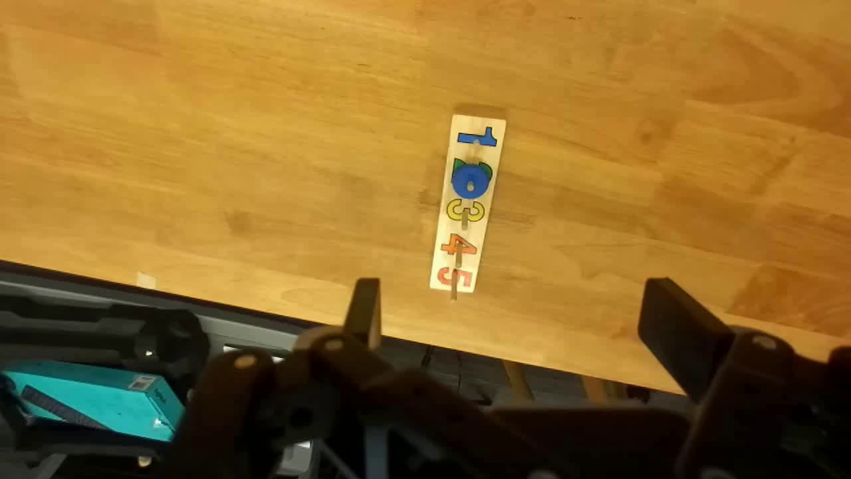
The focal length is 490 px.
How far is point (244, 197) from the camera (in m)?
0.557
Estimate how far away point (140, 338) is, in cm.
99.4
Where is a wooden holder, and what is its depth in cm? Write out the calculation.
Location: (475, 230)
Edge pixels: (441, 202), (489, 211)
Size in pixels = √((489 - 441)² + (211 - 202)²) = 49 px
True size ≈ 5.4 cm
Distance = focal length × true size / size in pixels = 490 × 5.4 / 49 = 54.0 cm
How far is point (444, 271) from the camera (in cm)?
58.7
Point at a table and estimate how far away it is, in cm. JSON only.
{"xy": [265, 166], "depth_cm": 53.4}
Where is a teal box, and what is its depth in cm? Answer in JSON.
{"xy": [100, 396], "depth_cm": 101.0}
